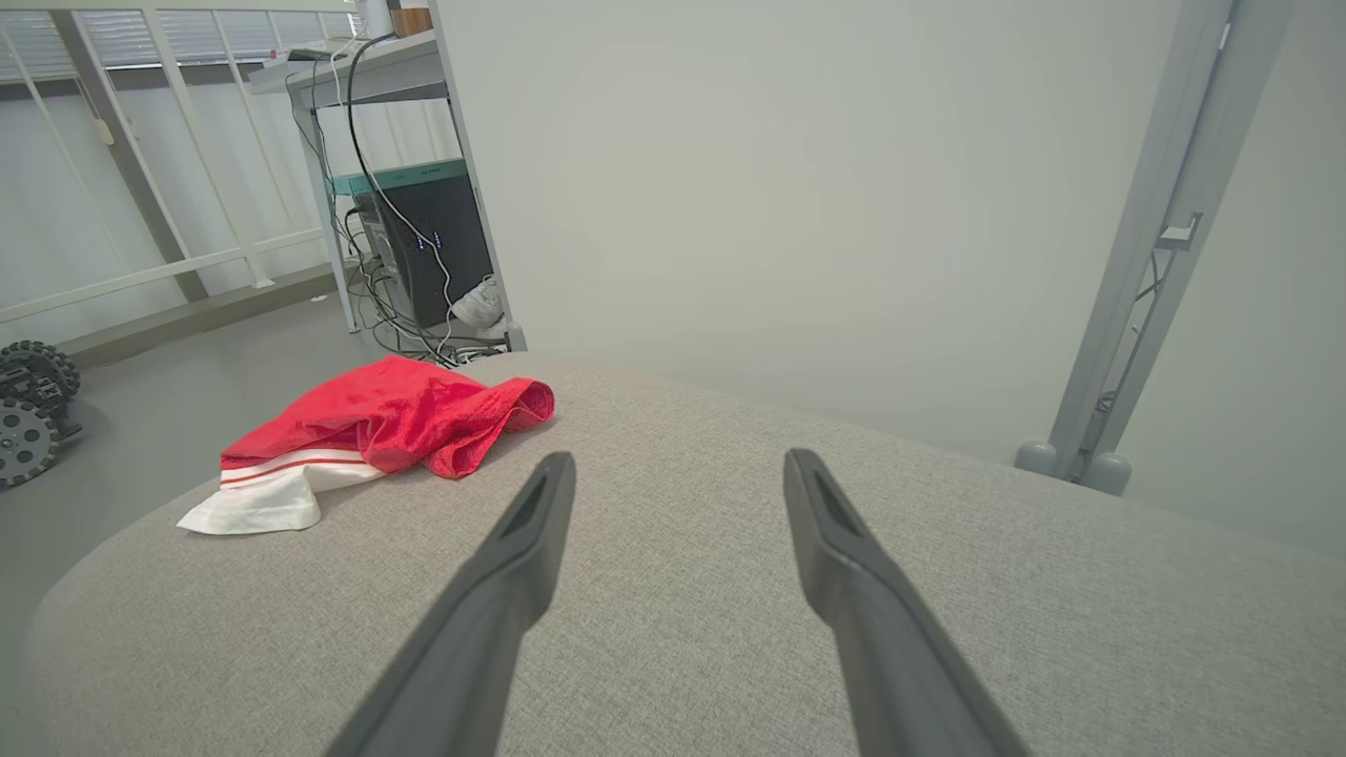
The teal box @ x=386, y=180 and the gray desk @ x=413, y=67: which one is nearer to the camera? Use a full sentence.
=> Out of the teal box @ x=386, y=180 and the gray desk @ x=413, y=67, closest to the camera is the gray desk.
